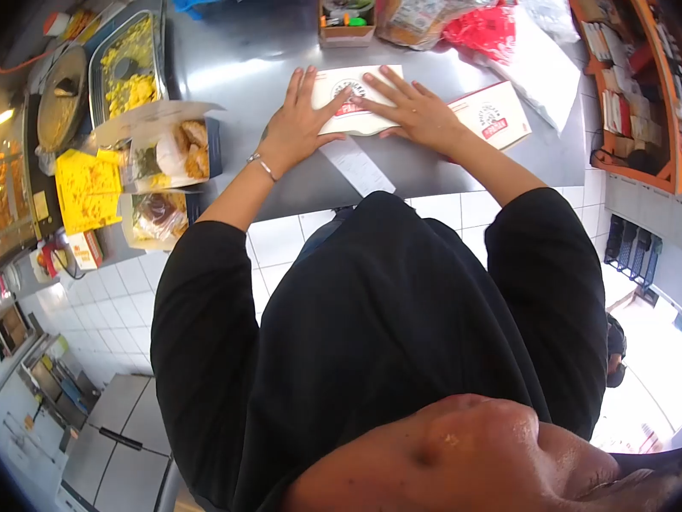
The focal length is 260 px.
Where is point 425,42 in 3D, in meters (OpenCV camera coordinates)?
(0.148, -0.383, 0.333)

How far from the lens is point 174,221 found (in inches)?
17.18

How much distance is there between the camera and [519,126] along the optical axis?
36.1cm

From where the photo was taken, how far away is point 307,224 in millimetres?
1311

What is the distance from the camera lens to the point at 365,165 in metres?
0.449

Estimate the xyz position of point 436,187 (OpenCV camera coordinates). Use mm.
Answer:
(186, -134, 477)

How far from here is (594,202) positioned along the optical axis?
127.8cm

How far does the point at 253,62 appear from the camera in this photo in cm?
61.8

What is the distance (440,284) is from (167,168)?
0.498m

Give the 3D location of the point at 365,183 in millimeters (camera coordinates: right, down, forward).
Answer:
(43, -131, 459)

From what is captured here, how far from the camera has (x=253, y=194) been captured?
33.1 cm

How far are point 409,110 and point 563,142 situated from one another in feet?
1.585

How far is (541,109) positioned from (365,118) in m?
0.414

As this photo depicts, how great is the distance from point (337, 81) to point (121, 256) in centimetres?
68.5

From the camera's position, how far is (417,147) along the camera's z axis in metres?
0.448

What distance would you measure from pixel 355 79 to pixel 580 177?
2.132ft

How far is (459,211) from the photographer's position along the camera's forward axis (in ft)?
4.563
